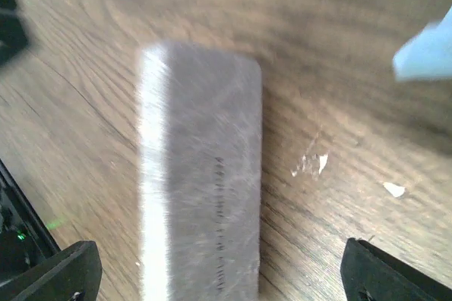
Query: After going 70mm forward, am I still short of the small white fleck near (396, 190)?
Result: no
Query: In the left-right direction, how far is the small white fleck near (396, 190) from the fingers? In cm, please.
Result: Something like 8.6cm to the right.
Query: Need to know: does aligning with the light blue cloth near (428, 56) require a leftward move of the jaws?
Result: no
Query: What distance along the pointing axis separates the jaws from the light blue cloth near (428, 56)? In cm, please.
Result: 3.4cm forward.
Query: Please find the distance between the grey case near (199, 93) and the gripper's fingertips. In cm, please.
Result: 6.7cm in a straight line.
